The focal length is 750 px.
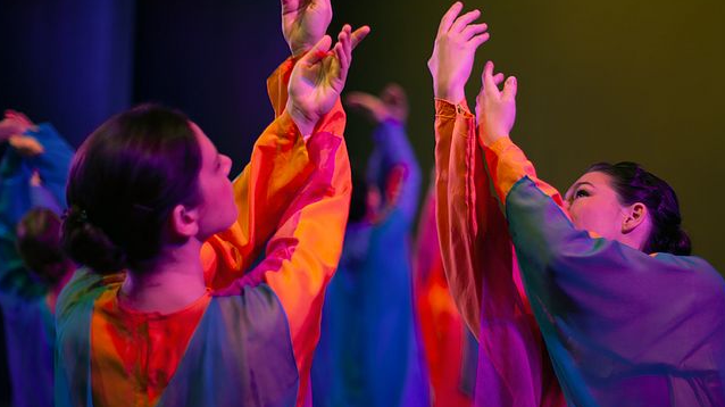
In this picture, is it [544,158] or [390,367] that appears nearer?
[390,367]

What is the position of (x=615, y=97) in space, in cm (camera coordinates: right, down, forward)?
(121, -51, 356)

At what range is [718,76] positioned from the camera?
3287 millimetres

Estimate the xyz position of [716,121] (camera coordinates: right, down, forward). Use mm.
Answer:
(1569, -365, 3299)

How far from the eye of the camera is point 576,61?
144 inches

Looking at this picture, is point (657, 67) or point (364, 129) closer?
point (657, 67)

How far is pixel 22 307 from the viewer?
9.44 ft

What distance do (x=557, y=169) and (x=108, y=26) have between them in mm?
2614

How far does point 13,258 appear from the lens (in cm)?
296

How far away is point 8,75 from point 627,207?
14.3ft

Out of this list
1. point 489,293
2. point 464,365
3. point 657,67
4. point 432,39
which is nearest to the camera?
point 489,293

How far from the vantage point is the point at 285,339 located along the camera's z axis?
107 cm

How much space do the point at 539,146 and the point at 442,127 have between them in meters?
2.53

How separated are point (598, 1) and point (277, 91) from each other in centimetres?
261

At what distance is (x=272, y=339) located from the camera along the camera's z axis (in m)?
1.06

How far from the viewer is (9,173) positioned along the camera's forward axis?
116 inches

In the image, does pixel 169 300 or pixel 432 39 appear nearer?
pixel 169 300

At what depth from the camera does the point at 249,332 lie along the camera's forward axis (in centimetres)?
104

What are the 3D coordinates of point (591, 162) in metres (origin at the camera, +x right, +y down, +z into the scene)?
(1.12, -0.20, 3.64)

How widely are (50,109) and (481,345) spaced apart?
3.91 metres

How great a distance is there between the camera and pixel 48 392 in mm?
2883

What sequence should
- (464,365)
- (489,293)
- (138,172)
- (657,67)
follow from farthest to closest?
(657,67)
(464,365)
(489,293)
(138,172)

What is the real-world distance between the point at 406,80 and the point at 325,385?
2.05 m
